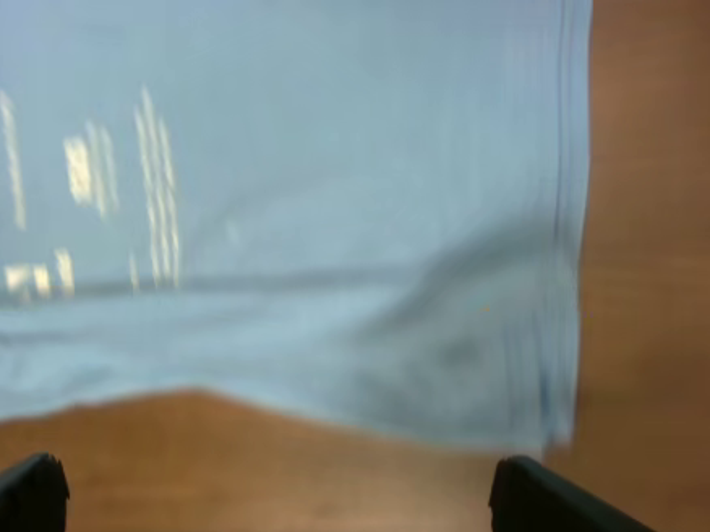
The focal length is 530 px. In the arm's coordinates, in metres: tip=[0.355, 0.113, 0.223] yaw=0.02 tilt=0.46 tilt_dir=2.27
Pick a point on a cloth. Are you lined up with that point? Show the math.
Cloth: at (117, 200)
Where the gripper would land: (396, 321)
Error right in the image ~ -0.195 m
Error up in the image ~ 0.077 m
Image right, in the arm's axes = (cos(yaw), sin(yaw)) = (cos(0.02), sin(0.02)) = (1.000, 0.020)
Image up, in the arm's axes = (-sin(yaw), cos(yaw)) = (-0.020, 1.000)
Move = error right * image right + error up * image up = -0.195 * (1.000, 0.020) + 0.077 * (-0.020, 1.000) = (-0.197, 0.073) m
New position = tip + move = (0.355, 0.113) + (-0.197, 0.073) = (0.158, 0.186) m
Length of the move = sqrt((-0.197)**2 + 0.073**2) = 0.210 m
Lined up (within 0.02 m)? 0.210 >= 0.02, so no
